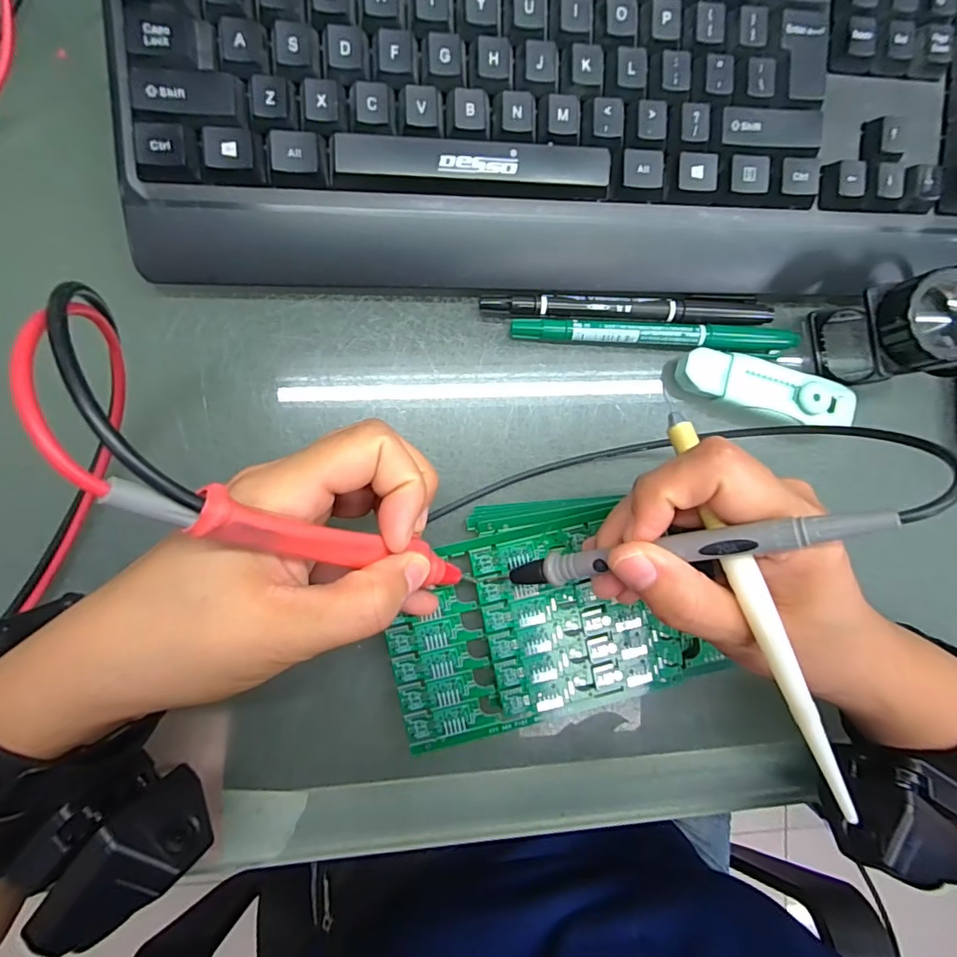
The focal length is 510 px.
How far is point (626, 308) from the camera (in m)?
0.24
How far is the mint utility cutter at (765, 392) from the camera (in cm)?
24.4
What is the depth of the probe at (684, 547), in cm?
17.9
